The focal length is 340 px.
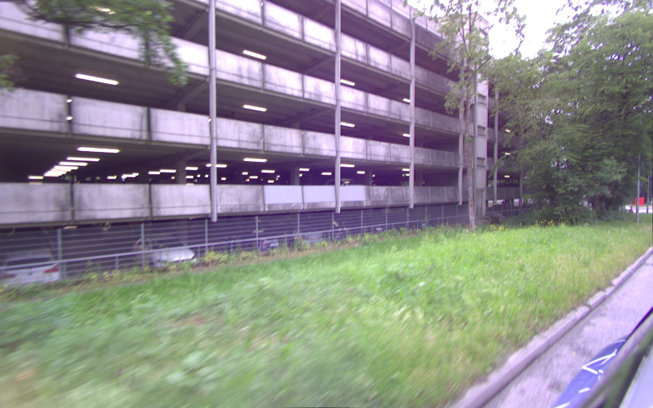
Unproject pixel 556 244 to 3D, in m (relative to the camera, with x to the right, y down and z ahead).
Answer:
(6.97, 1.26, 10.03)

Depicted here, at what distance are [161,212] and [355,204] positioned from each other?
11.1 meters

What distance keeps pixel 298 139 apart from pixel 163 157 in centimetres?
782

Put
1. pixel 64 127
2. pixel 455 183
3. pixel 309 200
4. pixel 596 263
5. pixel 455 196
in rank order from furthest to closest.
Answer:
pixel 455 183 > pixel 455 196 > pixel 309 200 > pixel 64 127 > pixel 596 263

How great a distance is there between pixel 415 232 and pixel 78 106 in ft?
67.9

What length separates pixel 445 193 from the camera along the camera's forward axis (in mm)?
27596

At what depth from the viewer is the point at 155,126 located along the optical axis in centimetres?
1304

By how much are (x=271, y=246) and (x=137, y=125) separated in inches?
315

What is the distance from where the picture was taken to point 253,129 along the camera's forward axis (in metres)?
15.9

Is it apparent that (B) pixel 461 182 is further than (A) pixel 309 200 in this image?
Yes

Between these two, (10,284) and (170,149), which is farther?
(170,149)

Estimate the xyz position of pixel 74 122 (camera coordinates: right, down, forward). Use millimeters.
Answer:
(-8344, -2521, 11374)

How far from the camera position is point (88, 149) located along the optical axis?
14.0m

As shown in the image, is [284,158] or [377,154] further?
[377,154]

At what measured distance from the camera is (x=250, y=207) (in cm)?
1582

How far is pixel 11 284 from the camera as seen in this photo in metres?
10.9

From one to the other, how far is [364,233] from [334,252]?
208 inches

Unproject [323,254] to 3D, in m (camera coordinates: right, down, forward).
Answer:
(0.05, 2.45, 15.72)

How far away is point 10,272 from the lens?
1110cm

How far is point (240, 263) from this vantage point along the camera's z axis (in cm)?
1501

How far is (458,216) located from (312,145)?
16.7 meters

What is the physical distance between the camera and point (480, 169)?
31.3 m

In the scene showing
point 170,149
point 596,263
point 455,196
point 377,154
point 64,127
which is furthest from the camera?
point 455,196
